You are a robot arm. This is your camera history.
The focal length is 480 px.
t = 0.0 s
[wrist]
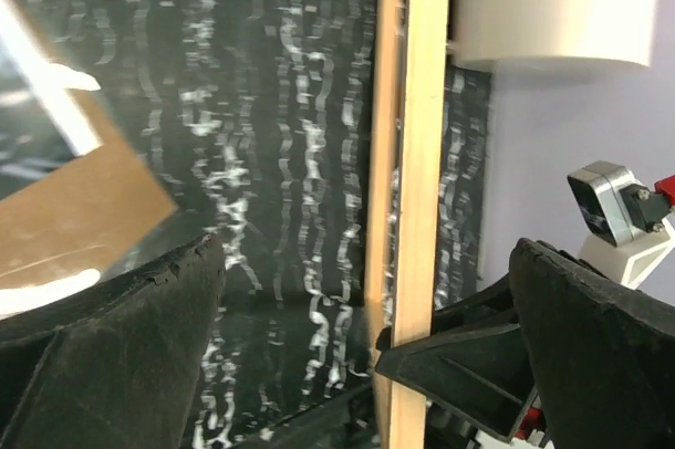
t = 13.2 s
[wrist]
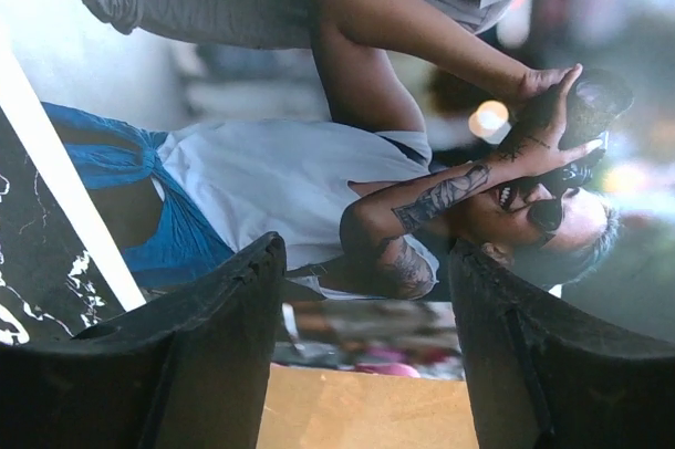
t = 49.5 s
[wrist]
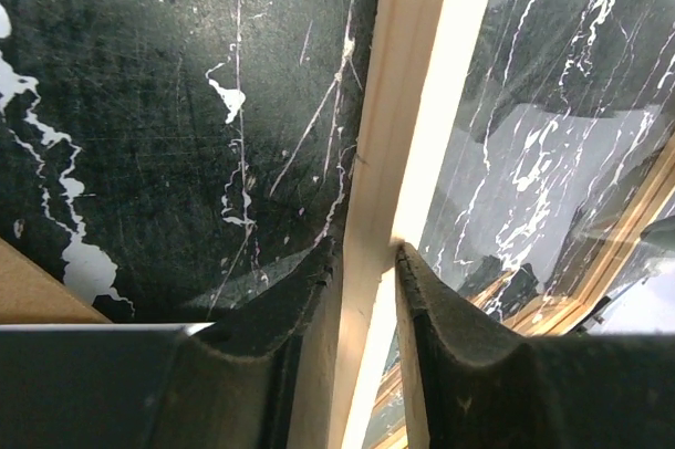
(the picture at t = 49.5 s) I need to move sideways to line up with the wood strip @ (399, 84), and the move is one centimetre to the right.
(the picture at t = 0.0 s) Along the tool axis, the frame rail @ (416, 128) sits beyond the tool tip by eleven centimetres.
